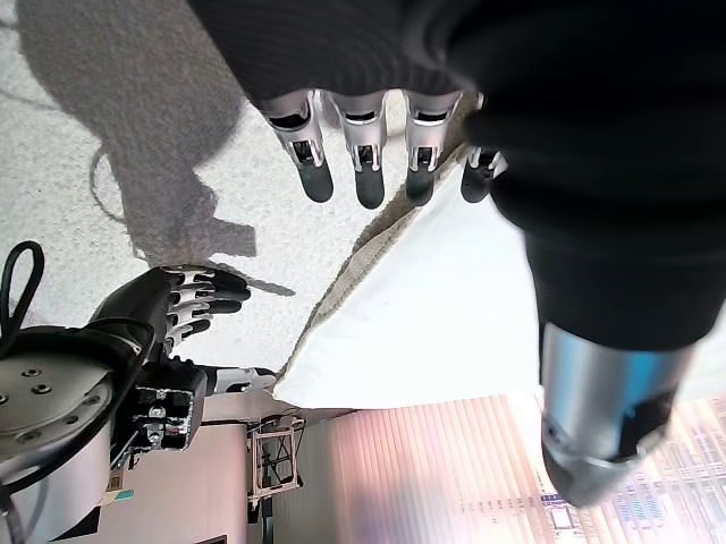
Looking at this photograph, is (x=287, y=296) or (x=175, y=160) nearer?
(x=175, y=160)

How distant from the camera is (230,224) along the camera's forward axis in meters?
0.33

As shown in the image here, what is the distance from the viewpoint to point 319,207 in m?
0.33

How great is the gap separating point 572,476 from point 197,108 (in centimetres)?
30.3

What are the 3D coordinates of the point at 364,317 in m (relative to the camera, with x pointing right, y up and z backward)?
(-0.007, -0.030, -0.427)

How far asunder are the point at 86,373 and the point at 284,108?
0.560ft

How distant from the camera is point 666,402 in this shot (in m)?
0.07

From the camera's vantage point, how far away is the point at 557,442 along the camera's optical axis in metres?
0.08

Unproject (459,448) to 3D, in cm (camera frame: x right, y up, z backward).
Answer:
(39.1, -68.3, -156.8)

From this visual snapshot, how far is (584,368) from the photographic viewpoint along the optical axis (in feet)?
0.23

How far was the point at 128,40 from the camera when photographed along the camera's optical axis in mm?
229

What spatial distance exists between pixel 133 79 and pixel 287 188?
124 mm

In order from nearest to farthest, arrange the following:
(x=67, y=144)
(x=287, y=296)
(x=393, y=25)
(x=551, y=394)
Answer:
(x=393, y=25) → (x=551, y=394) → (x=67, y=144) → (x=287, y=296)

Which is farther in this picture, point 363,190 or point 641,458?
point 363,190

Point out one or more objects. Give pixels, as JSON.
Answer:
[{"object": "white sheet", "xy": [441, 317]}]

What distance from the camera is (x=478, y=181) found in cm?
17.1

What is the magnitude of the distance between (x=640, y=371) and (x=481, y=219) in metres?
0.27

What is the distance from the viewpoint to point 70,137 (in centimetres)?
26.9
